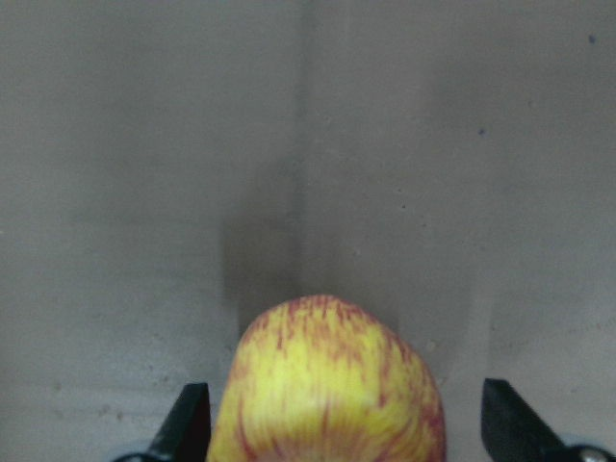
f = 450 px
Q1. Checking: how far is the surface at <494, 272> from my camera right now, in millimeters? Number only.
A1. 159

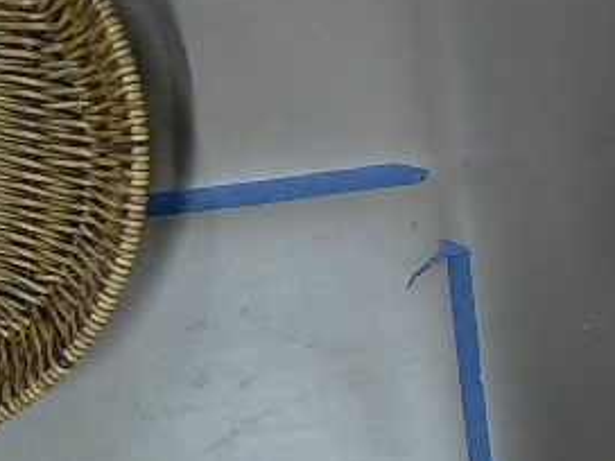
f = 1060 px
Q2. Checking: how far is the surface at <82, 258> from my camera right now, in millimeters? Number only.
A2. 458

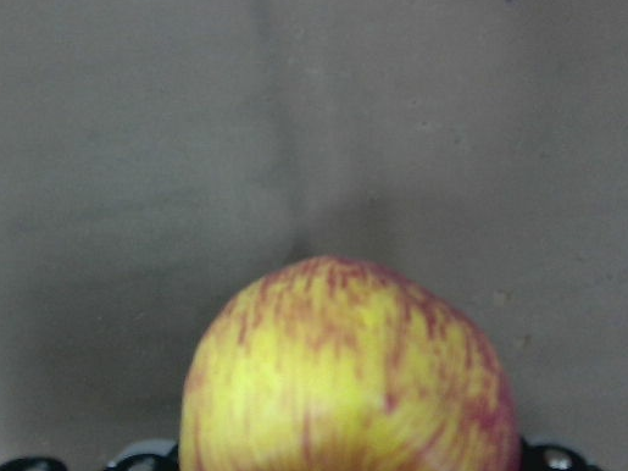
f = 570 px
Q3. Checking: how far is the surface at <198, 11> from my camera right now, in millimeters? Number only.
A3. 144

